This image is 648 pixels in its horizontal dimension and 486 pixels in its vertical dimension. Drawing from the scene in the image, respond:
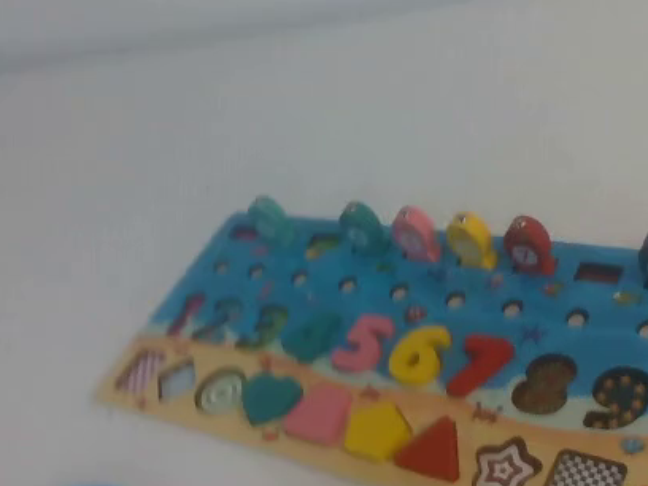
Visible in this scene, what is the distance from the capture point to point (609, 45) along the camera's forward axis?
2.202ft

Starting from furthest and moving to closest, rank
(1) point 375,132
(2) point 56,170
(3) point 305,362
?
(2) point 56,170 → (1) point 375,132 → (3) point 305,362

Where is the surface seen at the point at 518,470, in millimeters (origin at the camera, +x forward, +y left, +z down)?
(454, -94, 110)

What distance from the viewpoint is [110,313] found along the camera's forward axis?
69.7cm

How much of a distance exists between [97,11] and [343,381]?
58.1cm

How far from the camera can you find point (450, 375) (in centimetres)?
51.4

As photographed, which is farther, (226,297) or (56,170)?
(56,170)

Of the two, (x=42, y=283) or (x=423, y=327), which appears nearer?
(x=423, y=327)

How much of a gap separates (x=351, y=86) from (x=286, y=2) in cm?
14.7

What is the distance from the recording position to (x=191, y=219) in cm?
74.1

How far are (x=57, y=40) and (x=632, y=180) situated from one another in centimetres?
67.7

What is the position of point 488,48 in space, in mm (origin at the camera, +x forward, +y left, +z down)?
(738, -125, -148)

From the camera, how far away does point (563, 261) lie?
0.535 metres

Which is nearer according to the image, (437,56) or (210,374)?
(210,374)

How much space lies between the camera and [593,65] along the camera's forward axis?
662 mm

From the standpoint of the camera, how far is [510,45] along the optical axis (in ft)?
2.387

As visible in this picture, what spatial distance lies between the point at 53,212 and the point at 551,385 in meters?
0.518

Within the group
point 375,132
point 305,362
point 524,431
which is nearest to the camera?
point 524,431

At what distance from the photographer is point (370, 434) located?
505mm

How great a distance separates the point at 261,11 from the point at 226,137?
158mm

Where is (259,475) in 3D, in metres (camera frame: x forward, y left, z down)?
(0.530, 0.036, 0.130)

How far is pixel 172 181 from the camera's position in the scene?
79.7 cm

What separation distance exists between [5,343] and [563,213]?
1.388ft
